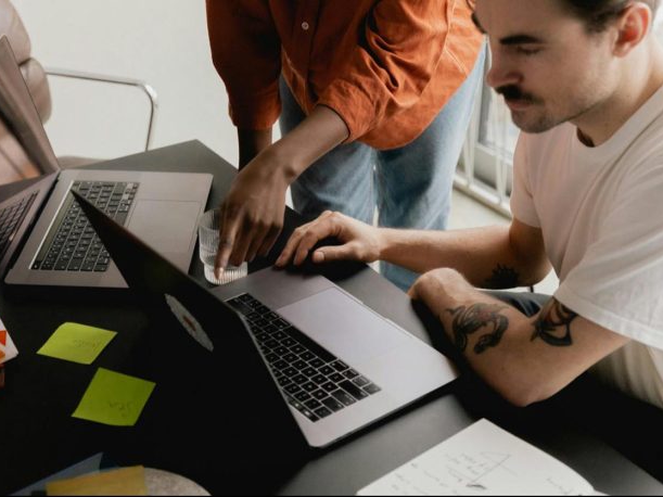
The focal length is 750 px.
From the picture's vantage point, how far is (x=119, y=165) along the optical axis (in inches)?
65.7

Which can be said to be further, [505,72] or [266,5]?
[266,5]

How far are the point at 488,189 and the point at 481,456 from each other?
2.29 meters

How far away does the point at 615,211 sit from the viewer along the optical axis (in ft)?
3.43

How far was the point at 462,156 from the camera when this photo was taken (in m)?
3.15

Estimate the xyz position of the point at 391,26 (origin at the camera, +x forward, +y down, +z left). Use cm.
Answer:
(144, -42, -11)

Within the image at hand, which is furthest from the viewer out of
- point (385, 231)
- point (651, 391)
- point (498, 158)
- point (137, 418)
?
point (498, 158)

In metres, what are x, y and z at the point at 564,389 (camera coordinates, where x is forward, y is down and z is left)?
(1.23, 0.23, -0.38)

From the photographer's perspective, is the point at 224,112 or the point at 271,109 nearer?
the point at 271,109

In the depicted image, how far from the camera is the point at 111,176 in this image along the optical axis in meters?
1.59

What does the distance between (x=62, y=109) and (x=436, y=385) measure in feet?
7.15

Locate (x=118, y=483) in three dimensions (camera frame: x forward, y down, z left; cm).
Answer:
(76, 24, 21)

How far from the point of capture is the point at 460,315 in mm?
1110

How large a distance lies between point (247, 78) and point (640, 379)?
1.03 metres

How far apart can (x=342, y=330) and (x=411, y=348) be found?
11 cm

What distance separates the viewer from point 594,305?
0.99 meters

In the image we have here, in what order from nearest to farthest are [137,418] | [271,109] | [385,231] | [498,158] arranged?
[137,418]
[385,231]
[271,109]
[498,158]

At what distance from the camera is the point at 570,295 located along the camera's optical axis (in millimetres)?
1012

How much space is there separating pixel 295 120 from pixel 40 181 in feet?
2.13

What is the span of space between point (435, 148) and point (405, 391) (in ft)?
3.39

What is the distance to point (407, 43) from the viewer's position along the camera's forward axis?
1.46 metres

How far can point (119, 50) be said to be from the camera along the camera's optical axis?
8.92 feet

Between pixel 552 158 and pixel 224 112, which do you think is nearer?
pixel 552 158
